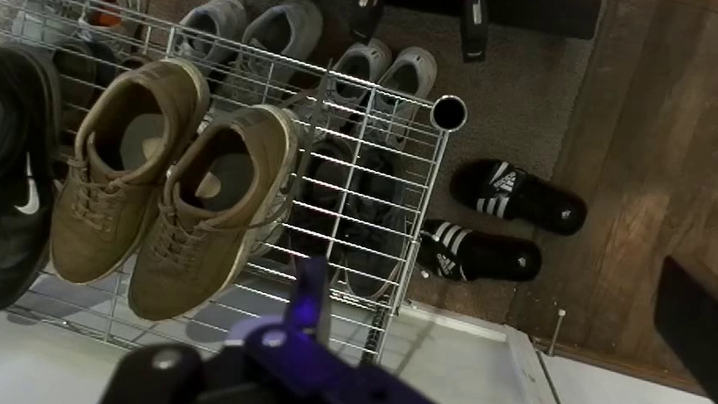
dist the spot at column 626, row 82 to the spot at column 367, row 241 (centimetres): 62.5
depth of the spot at column 190, row 143 (centimetres): 66.9
camera range to the spot at column 446, row 244 (centimetres): 122.9
distance from camera to the spot at column 367, row 241 (centimetres): 110.4
lens-to-spot at column 77, row 97 distance (centimetres): 94.9
